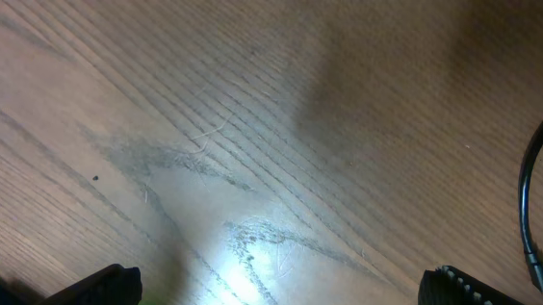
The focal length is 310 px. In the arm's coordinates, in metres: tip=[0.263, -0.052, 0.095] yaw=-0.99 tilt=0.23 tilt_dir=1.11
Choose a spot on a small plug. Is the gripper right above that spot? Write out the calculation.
Small plug: at (534, 258)
Where the gripper would land: (299, 183)
Error right in the picture ≈ 0.144 m
Error up in the picture ≈ -0.039 m
Picture right, in the arm's axes = (cos(yaw), sin(yaw)) = (cos(-0.99), sin(-0.99)) = (0.549, -0.836)
Picture up, in the arm's axes = (-sin(yaw), cos(yaw)) = (0.836, 0.549)
Move = error right * picture right + error up * picture up = 0.144 * (0.549, -0.836) + (-0.039) * (0.836, 0.549) = (0.046, -0.142) m
New position = tip + move = (0.263, -0.052) + (0.046, -0.142) = (0.309, -0.194) m
Length of the move = sqrt(0.046^2 + (-0.142)^2) = 0.149 m
Lined up (within 0.02 m)? 0.149 >= 0.02, so no
